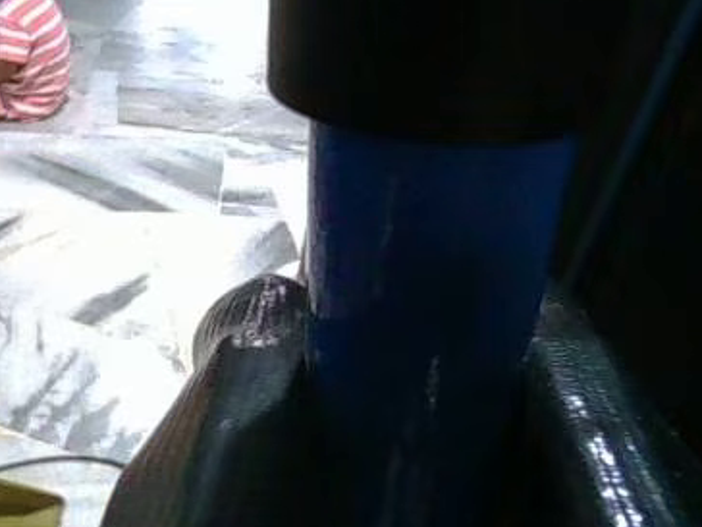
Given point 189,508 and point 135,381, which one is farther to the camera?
point 135,381

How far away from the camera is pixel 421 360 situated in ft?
0.211

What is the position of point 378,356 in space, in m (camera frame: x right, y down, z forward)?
(0.002, 0.008, 0.065)

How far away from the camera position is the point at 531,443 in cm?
6.9

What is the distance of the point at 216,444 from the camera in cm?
6.3

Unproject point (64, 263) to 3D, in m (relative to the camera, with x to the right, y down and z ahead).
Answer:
(-0.489, 0.001, 1.312)

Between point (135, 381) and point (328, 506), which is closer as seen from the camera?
point (328, 506)

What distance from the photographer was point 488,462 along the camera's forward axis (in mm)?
73

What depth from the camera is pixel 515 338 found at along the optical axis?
6.7 cm

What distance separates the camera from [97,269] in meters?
1.315

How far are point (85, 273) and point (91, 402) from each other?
291mm

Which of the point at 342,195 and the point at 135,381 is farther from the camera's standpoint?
the point at 135,381

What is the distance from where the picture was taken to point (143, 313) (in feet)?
4.100

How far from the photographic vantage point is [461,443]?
0.070m

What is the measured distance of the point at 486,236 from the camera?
0.196 feet

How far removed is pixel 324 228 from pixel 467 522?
33 mm

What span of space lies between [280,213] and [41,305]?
1.682ft

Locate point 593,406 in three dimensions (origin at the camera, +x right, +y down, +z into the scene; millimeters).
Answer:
(20, 12, 67)

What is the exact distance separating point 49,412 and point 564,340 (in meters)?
1.091

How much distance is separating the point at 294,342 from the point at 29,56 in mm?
1667
